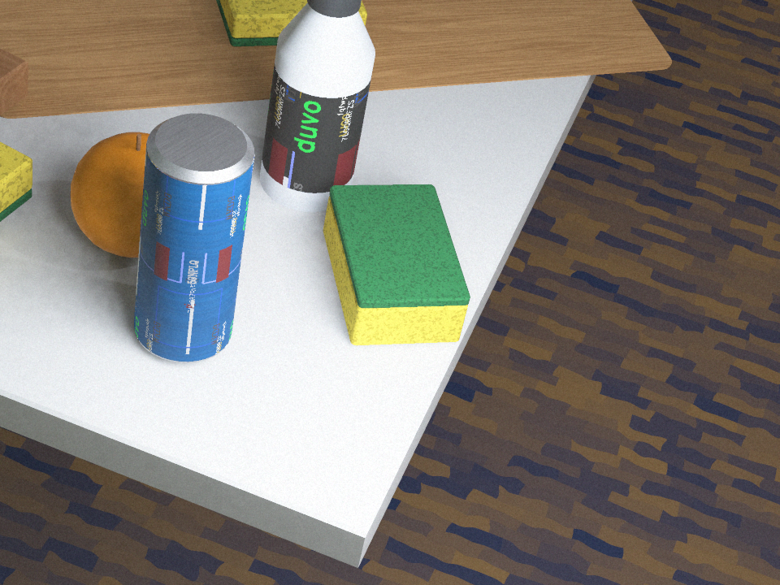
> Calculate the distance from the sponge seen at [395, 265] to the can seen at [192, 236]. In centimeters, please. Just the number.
14.0
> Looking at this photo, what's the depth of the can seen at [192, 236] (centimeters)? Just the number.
82.4
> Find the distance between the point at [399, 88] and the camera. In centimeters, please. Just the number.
109.7
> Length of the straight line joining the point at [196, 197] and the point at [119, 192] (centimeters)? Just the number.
10.6
